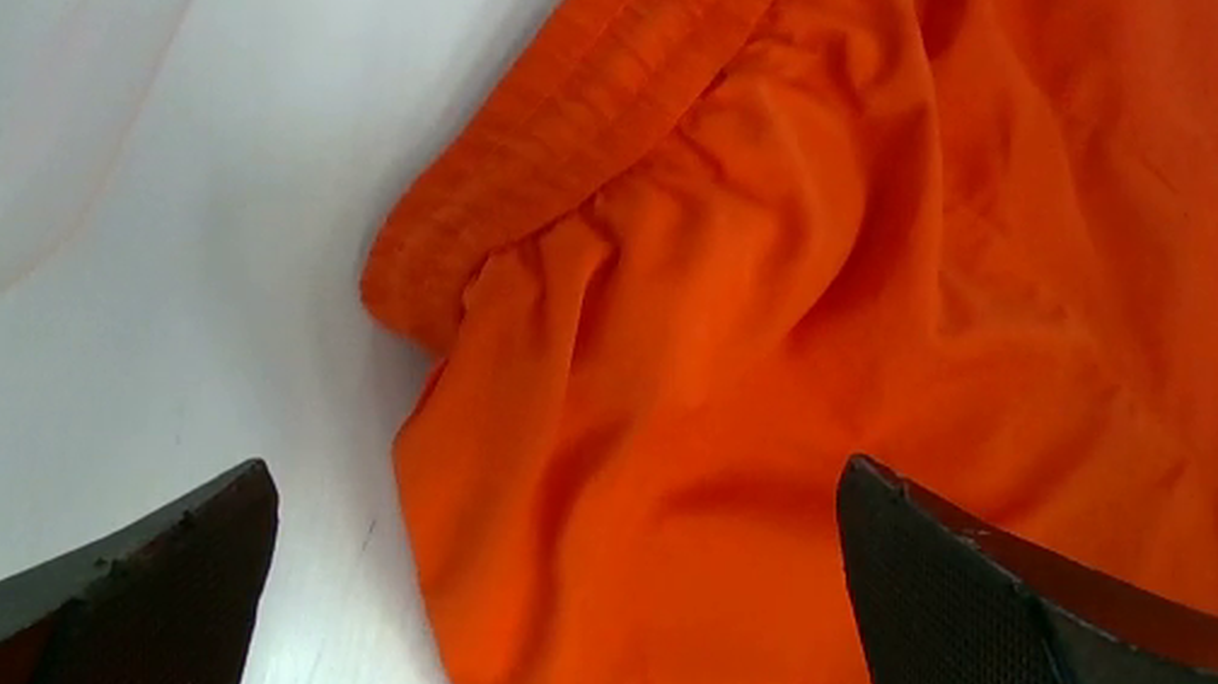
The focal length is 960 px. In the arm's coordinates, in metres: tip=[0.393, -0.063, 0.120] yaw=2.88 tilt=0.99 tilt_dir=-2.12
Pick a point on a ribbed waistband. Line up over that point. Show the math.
Ribbed waistband: at (629, 8)
Where the gripper would land: (430, 454)
Error right in the picture: about 0.059 m
Error up in the picture: about 0.114 m
Picture right, in the arm's axes = (cos(yaw), sin(yaw)) = (cos(2.88), sin(2.88)) = (-0.966, 0.259)
Picture up, in the arm's axes = (-sin(yaw), cos(yaw)) = (-0.259, -0.966)
Move = error right * picture right + error up * picture up = 0.059 * (-0.966, 0.259) + 0.114 * (-0.259, -0.966) = (-0.087, -0.095) m
Target = tip + move = (0.393, -0.063) + (-0.087, -0.095) = (0.306, -0.158) m
Length of the move = sqrt((-0.087)^2 + (-0.095)^2) = 0.129 m
Lined up already (within 0.02 m)? 0.129 >= 0.02, so no
